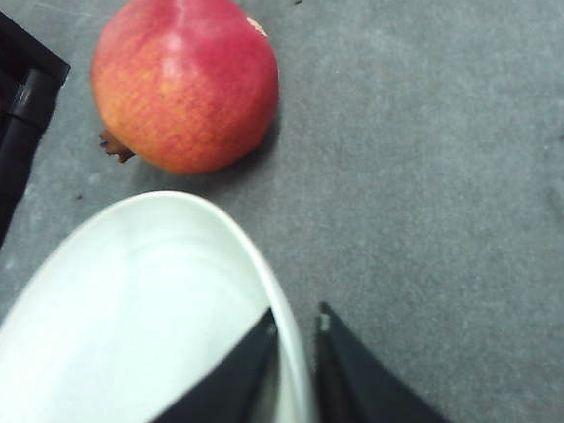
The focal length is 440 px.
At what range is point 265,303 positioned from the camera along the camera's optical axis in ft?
0.444

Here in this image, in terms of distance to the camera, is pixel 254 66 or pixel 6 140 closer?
pixel 254 66

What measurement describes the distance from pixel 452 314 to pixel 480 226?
0.034m

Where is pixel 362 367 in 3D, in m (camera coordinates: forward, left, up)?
(0.090, -0.017, -0.032)

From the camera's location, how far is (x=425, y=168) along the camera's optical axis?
0.181 m

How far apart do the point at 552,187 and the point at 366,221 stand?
0.225 feet

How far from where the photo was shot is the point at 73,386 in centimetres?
20.1

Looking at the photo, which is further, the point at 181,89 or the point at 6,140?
the point at 6,140

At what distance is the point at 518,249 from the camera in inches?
6.05

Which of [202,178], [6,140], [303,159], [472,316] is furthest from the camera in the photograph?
[6,140]

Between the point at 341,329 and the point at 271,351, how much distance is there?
19mm

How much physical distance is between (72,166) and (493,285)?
251mm

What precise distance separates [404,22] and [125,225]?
0.523ft

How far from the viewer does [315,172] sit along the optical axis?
0.668 ft

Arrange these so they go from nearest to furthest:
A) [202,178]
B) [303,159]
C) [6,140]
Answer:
[303,159] < [202,178] < [6,140]

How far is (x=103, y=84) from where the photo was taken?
0.585ft

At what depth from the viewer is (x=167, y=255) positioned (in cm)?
17.0

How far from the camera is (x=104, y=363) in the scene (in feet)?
0.638

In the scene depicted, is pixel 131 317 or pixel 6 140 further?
pixel 6 140

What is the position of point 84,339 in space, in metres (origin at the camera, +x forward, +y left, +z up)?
(0.205, 0.089, -0.058)

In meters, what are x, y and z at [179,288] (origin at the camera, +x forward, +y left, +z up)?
(0.167, 0.038, -0.029)

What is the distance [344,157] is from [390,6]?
86mm

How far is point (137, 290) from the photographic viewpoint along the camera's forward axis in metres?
0.182
